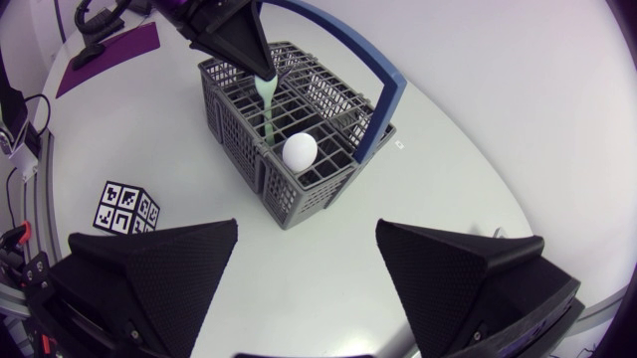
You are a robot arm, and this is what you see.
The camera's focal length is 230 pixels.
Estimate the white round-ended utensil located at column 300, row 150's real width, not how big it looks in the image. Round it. Approximately 3 cm.
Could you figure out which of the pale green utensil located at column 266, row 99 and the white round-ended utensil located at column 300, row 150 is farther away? The pale green utensil is deeper.
